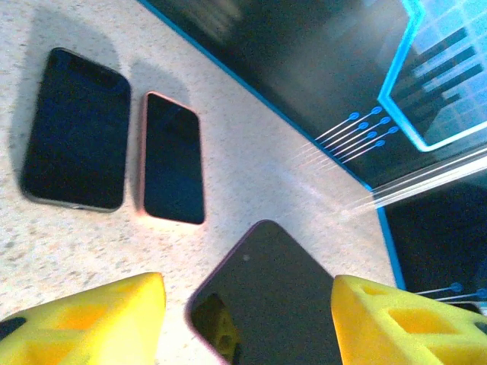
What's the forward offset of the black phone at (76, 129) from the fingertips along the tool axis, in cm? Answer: 17.0 cm more.
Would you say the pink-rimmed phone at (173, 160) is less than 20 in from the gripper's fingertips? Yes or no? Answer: yes
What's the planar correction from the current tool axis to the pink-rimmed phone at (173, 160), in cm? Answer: It's 7.8 cm left and 4.7 cm down in the gripper's frame.
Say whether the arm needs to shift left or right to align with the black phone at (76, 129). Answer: That's left.
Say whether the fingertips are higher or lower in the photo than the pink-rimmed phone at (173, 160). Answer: In the photo, the fingertips appear lower than the pink-rimmed phone at (173, 160).
